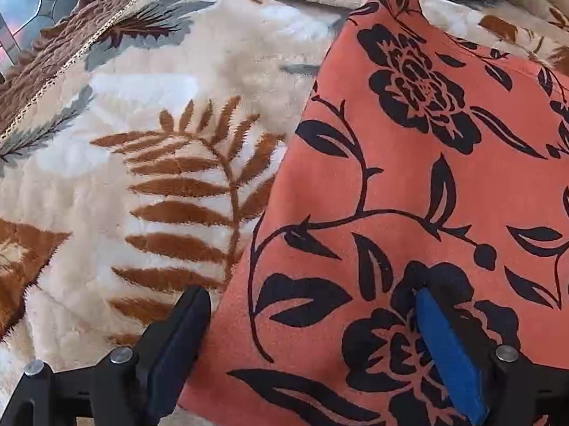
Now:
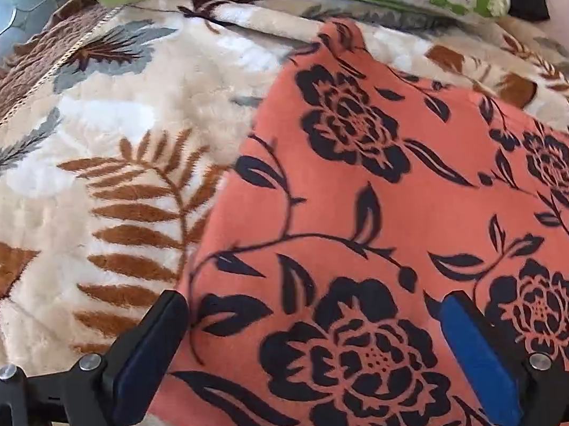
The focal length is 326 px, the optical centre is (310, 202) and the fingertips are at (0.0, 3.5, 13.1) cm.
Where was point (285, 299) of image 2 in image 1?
[363, 284]
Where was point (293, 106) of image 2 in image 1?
[359, 66]
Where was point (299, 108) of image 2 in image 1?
[367, 68]
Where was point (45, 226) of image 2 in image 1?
[77, 207]
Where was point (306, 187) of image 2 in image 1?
[380, 155]
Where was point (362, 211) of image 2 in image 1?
[436, 185]
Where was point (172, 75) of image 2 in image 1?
[213, 46]
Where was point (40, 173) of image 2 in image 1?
[72, 151]
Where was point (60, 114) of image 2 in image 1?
[93, 90]
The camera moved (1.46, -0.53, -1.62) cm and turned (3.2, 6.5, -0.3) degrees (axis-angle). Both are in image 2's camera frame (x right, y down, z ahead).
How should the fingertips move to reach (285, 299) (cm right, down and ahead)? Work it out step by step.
Match in image 1: (363, 284)
Lens distortion: small
With the camera's turn undone = (363, 284) rotated by (-3.2, -6.5, 0.3) degrees = (326, 303)
Disparity in x = 326 - 285 = 41 px
Pixels from centre = 326 - 310 = 16 px
Depth = (focal length * move right - pixels from centre * move ahead) / disparity = (326 * 1.46 - 16 * (-1.62)) / 41 = (475.96 - (-25.92)) / 41 = 501.88 / 41 = 12.2 cm
Right of the camera ≈ -1.0 cm
Down from the camera ≈ 3.8 cm
From the fingertips = (right, down, depth) - fingertips = (-1.0, 3.8, 12.2) - (0.0, 3.5, 13.1) = (-1.0, 0.3, -0.9) cm
Would the fingertips close on that exact spot? yes
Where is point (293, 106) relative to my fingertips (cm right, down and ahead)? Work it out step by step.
Match in image 1: (359, 66)
Lens distortion: too large to triangulate
Depth ≈ 16.1 cm
Right of the camera ≈ -0.9 cm
Down from the camera ≈ -4.9 cm
From the fingertips = (right, down, depth) - fingertips = (-0.9, -4.9, 16.1) - (0.0, 3.5, 13.1) = (-0.9, -8.4, 3.0) cm
Would the fingertips close on that exact spot? no
